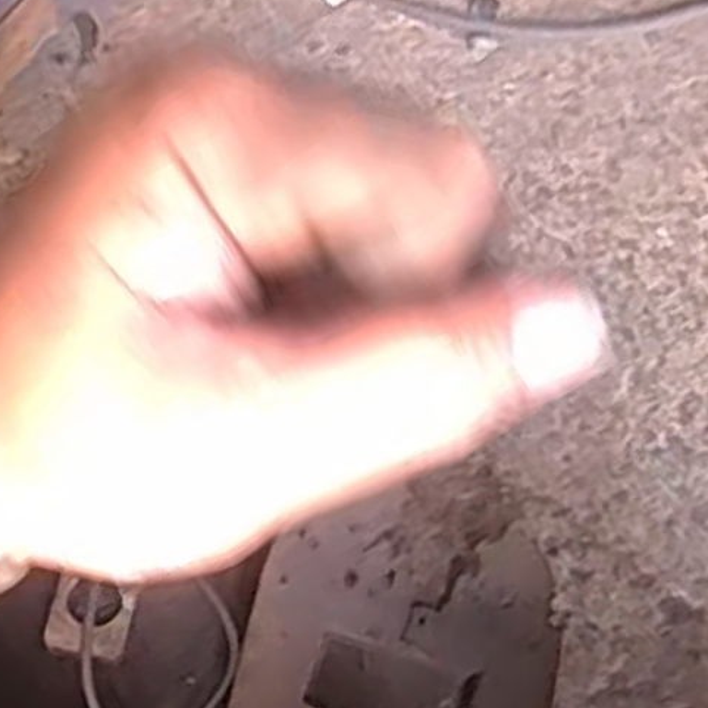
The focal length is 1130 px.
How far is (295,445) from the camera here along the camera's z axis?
0.167 metres

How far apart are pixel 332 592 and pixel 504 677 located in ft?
0.422

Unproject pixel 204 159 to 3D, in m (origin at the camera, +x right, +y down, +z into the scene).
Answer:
(-0.022, -0.029, 0.165)

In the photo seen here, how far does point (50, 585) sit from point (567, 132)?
0.613 meters

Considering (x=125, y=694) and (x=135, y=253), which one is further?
(x=125, y=694)

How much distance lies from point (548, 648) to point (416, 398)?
2.052ft

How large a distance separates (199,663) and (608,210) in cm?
53.0

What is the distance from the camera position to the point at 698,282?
0.987m

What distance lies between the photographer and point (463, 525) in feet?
2.810

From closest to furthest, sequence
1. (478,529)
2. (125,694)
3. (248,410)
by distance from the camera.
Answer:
(248,410) → (125,694) → (478,529)

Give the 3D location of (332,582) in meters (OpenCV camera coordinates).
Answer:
(-0.015, 0.160, 0.786)

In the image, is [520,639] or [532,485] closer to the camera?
[520,639]

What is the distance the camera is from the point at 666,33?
3.685 feet

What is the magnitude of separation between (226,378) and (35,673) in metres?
0.643

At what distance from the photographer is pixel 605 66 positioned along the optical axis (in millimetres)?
1092

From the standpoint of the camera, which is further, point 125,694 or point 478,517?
point 478,517

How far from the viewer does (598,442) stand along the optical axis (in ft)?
2.957

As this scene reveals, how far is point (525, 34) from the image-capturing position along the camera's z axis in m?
1.097

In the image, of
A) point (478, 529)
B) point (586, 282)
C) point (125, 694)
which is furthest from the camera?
point (586, 282)

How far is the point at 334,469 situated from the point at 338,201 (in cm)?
4.0

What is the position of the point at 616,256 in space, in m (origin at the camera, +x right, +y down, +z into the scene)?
(0.222, -0.082, 0.987)

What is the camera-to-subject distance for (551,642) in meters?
0.752

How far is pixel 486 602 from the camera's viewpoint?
79.3 centimetres
